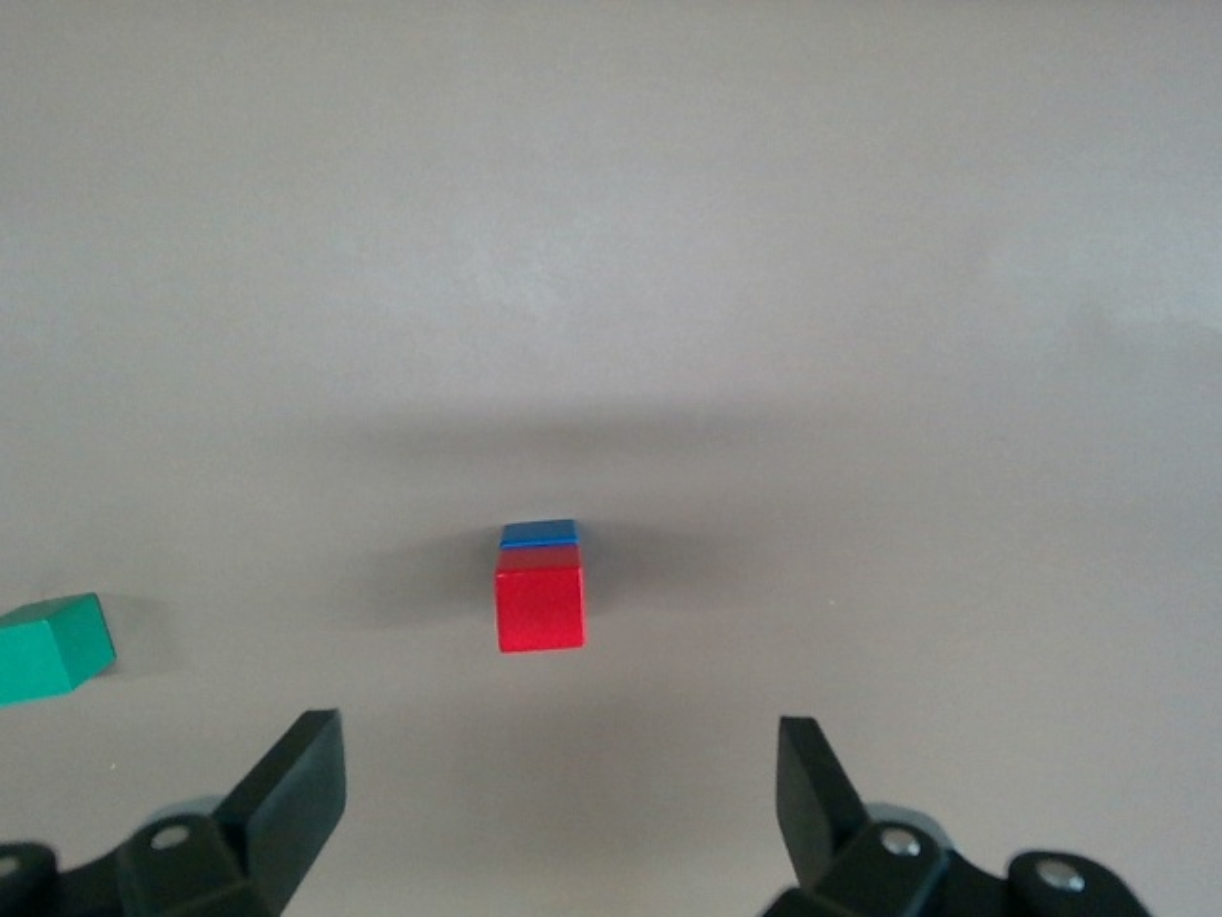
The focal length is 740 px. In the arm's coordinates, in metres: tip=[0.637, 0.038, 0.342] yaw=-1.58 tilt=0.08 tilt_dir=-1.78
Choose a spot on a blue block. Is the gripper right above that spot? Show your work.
Blue block: at (548, 533)
Where the gripper would land: (555, 483)
Offset right in the image ≈ -0.005 m
Offset up in the image ≈ -0.028 m
Image right, in the arm's axes = (cos(yaw), sin(yaw)) = (cos(-1.58), sin(-1.58)) = (-0.009, -1.000)
Image up, in the arm's axes = (-sin(yaw), cos(yaw)) = (1.000, -0.009)
Move = offset right × image right + offset up × image up = -0.005 × (-0.009, -1.000) + (-0.028) × (1.000, -0.009) = (-0.028, 0.005) m
New position = tip + move = (0.637, 0.038) + (-0.028, 0.005) = (0.609, 0.043) m
Length of the move = √((-0.028)² + 0.005²) = 0.028 m
Lined up (within 0.02 m)? 0.028 ≥ 0.02, so no
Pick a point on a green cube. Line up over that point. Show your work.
Green cube: at (58, 644)
Where the gripper would land: (555, 483)
Offset right in the image ≈ -0.306 m
Offset up in the image ≈ -0.087 m
Image right, in the arm's axes = (cos(yaw), sin(yaw)) = (cos(-1.58), sin(-1.58)) = (-0.009, -1.000)
Image up, in the arm's axes = (-sin(yaw), cos(yaw)) = (1.000, -0.009)
Move = offset right × image right + offset up × image up = -0.306 × (-0.009, -1.000) + (-0.087) × (1.000, -0.009) = (-0.084, 0.307) m
New position = tip + move = (0.637, 0.038) + (-0.084, 0.307) = (0.553, 0.345) m
Length of the move = √((-0.084)² + 0.307²) = 0.318 m
Already lined up (within 0.02 m)? 0.318 ≥ 0.02, so no
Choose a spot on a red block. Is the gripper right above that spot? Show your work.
Red block: at (541, 591)
Where the gripper would land: (555, 483)
Offset right in the image ≈ -0.009 m
Offset up in the image ≈ -0.045 m
Image right, in the arm's axes = (cos(yaw), sin(yaw)) = (cos(-1.58), sin(-1.58)) = (-0.009, -1.000)
Image up, in the arm's axes = (-sin(yaw), cos(yaw)) = (1.000, -0.009)
Move = offset right × image right + offset up × image up = -0.009 × (-0.009, -1.000) + (-0.045) × (1.000, -0.009) = (-0.045, 0.009) m
New position = tip + move = (0.637, 0.038) + (-0.045, 0.009) = (0.592, 0.047) m
Length of the move = √((-0.045)² + 0.009²) = 0.046 m
Lined up (within 0.02 m)? 0.046 ≥ 0.02, so no
